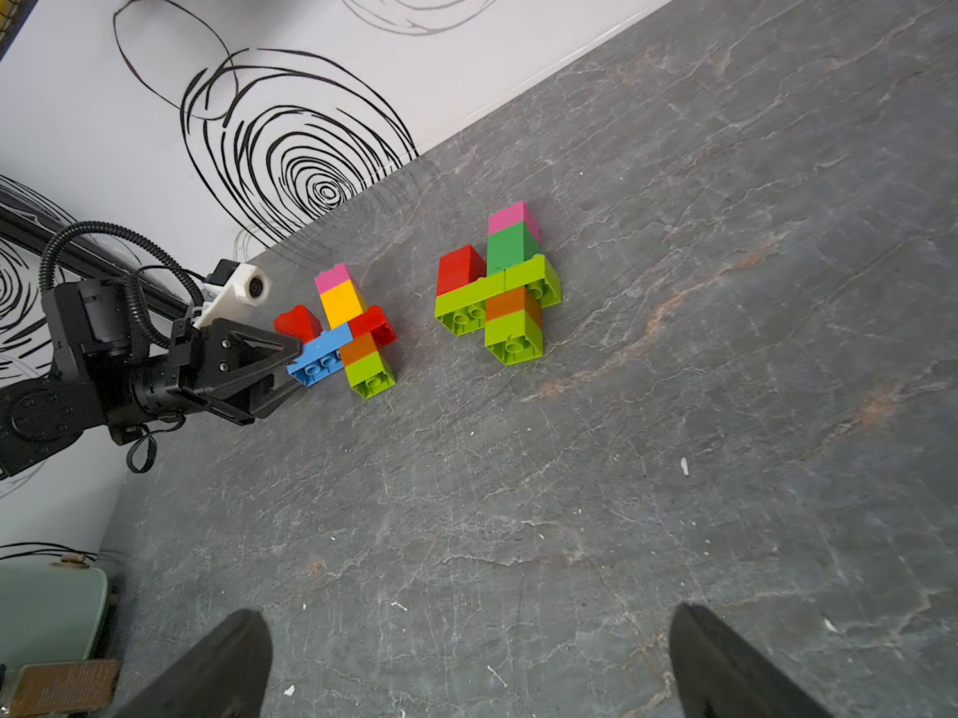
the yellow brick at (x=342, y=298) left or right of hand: left
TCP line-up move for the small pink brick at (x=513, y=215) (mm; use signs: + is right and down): [32, -47]
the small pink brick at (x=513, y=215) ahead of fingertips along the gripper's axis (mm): 294
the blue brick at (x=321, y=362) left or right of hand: left
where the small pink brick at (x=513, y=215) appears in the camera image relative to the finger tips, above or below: above
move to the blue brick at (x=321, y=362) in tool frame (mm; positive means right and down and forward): [-143, 77, 309]
